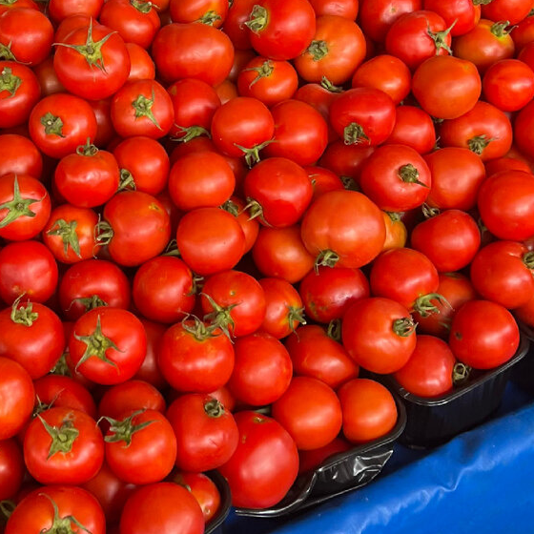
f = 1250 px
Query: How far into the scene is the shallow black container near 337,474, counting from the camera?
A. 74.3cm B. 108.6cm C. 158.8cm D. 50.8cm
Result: B. 108.6cm
